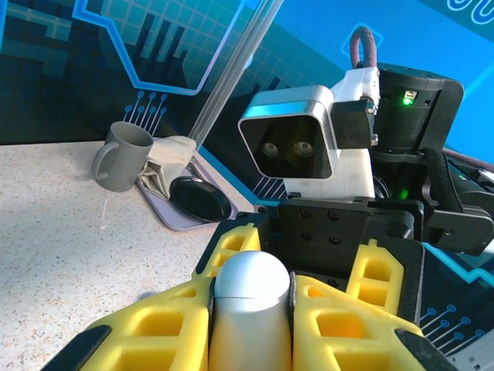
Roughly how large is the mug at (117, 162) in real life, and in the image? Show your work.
True size ≈ 13.2 cm
Edges: (105, 187), (136, 126)
Apparent size = √((136 − 105)² + (187 − 126)²) = 68 px
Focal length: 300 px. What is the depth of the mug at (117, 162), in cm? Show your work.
Distance from the camera = focal length × true size ÷ apparent size = 300 × 13.2 ÷ 68 = 58.2 cm
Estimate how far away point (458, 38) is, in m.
0.608
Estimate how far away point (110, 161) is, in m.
0.544
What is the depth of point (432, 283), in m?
0.700
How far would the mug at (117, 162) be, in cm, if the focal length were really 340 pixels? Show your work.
Distance from the camera = focal length × true size ÷ apparent size = 340 × 13.2 ÷ 68 = 66.0 cm
